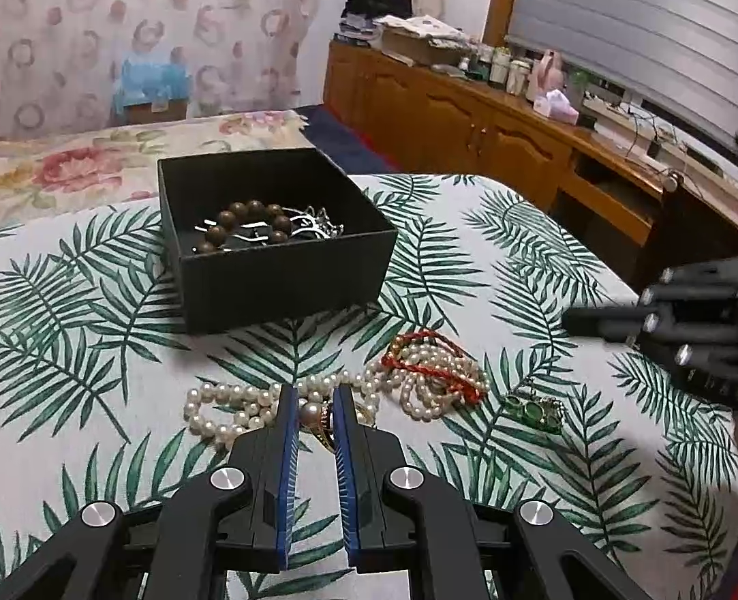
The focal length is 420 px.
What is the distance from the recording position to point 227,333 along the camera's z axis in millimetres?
231

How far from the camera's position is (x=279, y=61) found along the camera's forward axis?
6.242 feet

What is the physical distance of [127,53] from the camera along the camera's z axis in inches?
57.96

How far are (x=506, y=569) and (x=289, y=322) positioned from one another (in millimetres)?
202

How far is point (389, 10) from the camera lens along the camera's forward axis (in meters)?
1.796

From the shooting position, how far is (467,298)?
30.6 centimetres

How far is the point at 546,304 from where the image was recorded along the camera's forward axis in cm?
32.5

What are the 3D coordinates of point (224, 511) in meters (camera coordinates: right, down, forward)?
(-0.027, 0.041, 0.070)

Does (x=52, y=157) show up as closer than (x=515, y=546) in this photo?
No

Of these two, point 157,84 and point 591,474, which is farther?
point 157,84

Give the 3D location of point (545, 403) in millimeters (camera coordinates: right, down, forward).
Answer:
(113, 65, 244)

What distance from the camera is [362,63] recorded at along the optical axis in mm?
1879

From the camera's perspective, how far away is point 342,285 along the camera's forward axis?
0.252 metres

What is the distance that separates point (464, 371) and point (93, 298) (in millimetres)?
234

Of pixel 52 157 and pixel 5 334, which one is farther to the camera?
pixel 52 157

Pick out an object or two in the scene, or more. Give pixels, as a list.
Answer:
- open black box (277, 238)

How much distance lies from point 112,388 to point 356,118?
2.091 meters

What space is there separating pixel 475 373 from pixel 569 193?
4.012 ft
